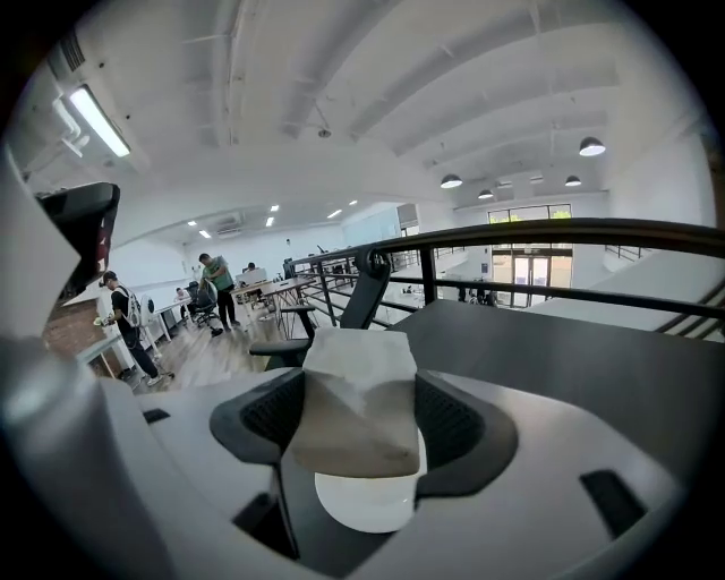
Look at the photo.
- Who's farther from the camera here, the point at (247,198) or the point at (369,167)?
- The point at (369,167)
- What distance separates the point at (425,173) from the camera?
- About 5.06 m
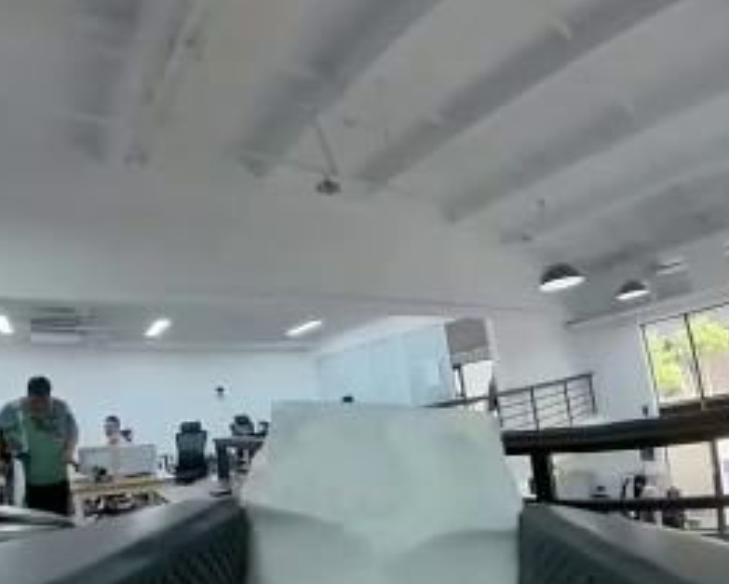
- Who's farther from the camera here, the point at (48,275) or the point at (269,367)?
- The point at (269,367)
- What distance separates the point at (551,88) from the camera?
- About 3.76 m
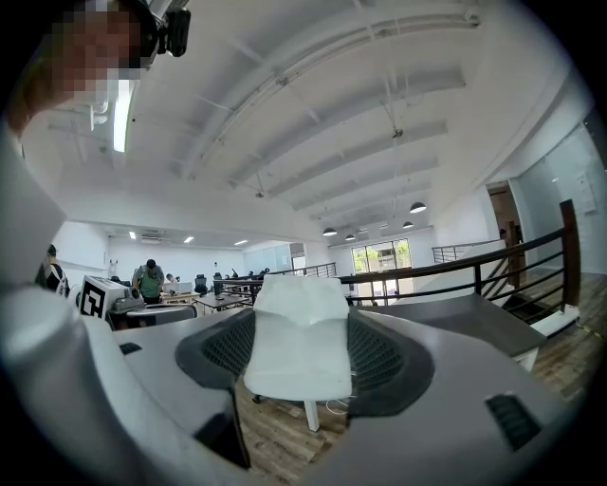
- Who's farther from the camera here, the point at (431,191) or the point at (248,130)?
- The point at (431,191)
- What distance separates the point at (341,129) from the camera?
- About 2.60 m
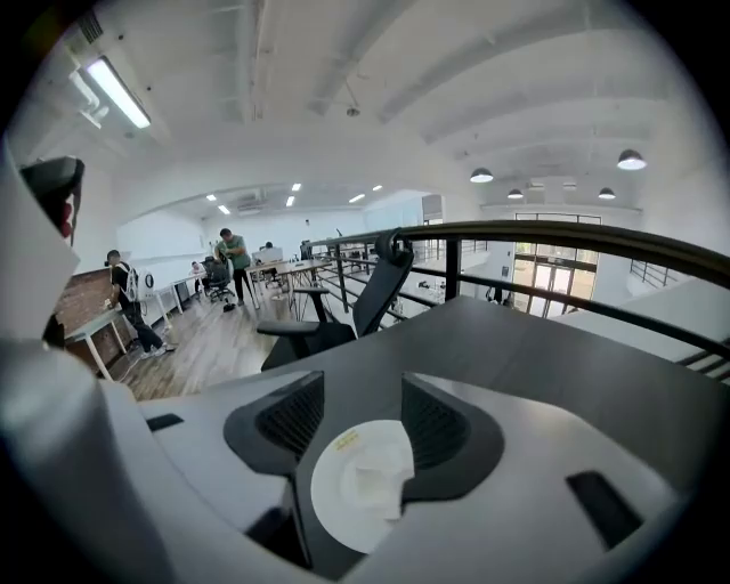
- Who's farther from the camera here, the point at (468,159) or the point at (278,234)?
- The point at (278,234)
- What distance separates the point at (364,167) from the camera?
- About 3.39 m
